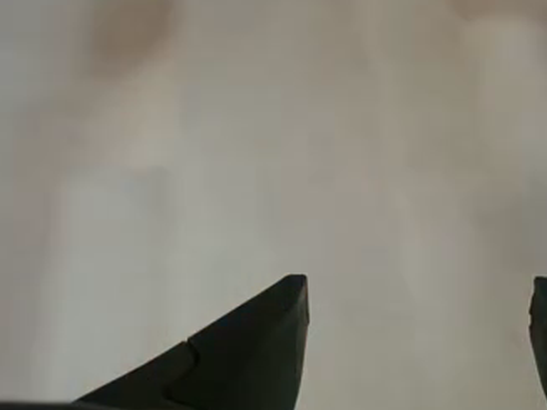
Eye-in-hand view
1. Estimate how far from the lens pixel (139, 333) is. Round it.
It's about 0.22 metres away.
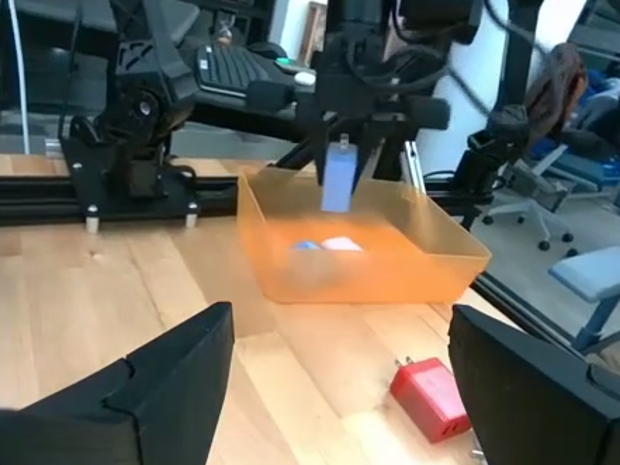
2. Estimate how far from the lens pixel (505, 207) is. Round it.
It's about 3.41 metres away.
